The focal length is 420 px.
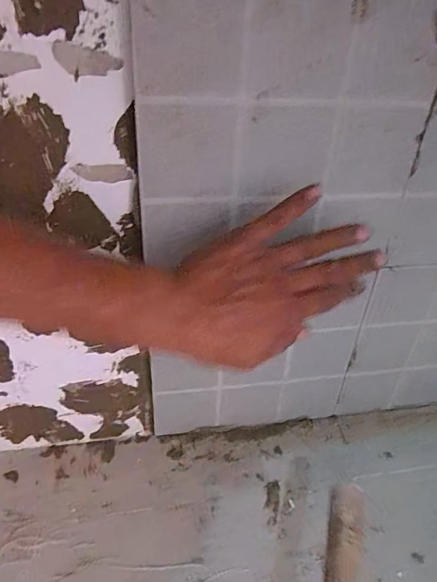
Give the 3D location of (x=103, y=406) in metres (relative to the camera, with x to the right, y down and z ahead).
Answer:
(-0.145, 0.146, 0.534)

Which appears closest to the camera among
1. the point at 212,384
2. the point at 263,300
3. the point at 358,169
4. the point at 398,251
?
the point at 263,300

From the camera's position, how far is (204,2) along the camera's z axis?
0.919ft

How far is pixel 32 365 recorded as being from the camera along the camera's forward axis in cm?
47.8

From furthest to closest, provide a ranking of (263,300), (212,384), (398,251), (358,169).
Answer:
1. (212,384)
2. (398,251)
3. (358,169)
4. (263,300)

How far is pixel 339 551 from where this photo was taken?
28.6 centimetres

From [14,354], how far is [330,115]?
0.401 meters

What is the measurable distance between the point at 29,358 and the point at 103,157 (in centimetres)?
24.7

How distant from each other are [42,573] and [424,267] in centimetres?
51.3

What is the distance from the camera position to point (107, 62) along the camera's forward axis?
0.321 metres

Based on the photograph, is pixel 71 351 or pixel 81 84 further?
pixel 71 351

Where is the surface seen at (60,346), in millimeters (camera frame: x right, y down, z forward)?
(-176, 62, 471)

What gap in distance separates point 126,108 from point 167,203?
8.4 cm

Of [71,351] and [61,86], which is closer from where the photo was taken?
[61,86]

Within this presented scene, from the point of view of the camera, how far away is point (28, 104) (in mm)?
328

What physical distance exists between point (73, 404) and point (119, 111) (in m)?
0.354

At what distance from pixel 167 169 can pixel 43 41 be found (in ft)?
0.418

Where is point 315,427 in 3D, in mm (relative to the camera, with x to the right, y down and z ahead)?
(136, 190, 593)

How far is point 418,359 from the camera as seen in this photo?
559 mm

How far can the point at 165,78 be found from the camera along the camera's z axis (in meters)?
0.314

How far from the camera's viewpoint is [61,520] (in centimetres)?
47.3

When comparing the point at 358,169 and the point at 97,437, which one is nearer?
the point at 358,169

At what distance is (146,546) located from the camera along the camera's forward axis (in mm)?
458
